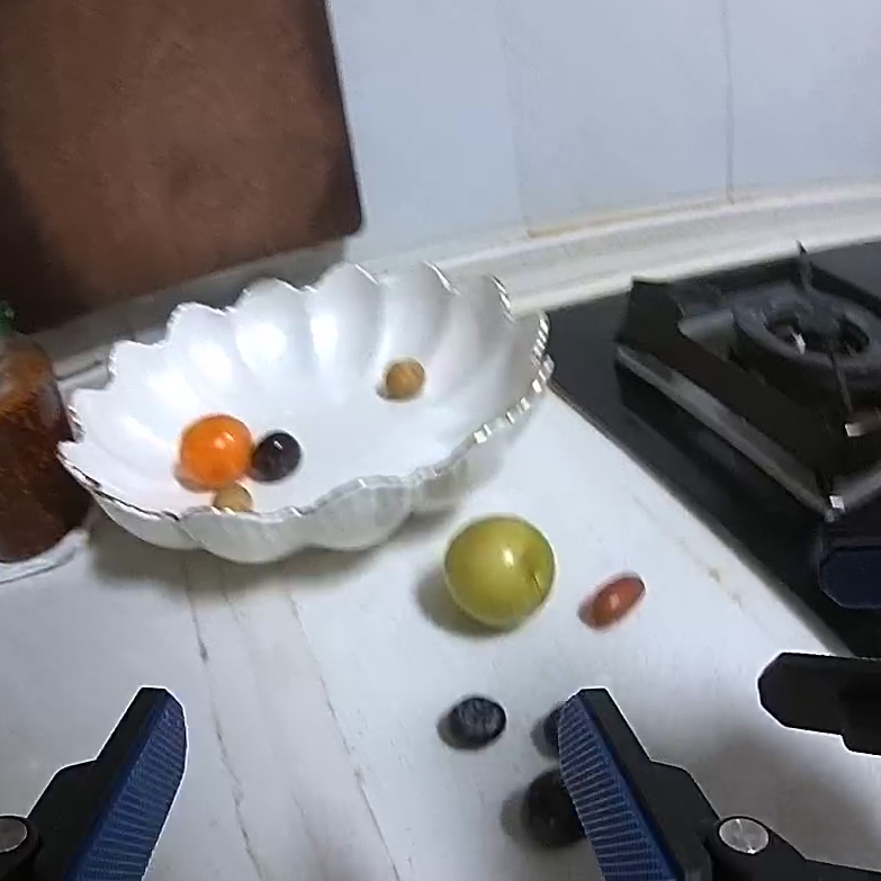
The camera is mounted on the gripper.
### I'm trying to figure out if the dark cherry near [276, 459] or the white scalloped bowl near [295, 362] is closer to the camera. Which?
dark cherry

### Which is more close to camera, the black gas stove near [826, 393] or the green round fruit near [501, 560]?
green round fruit

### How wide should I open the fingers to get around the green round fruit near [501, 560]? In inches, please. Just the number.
1.8

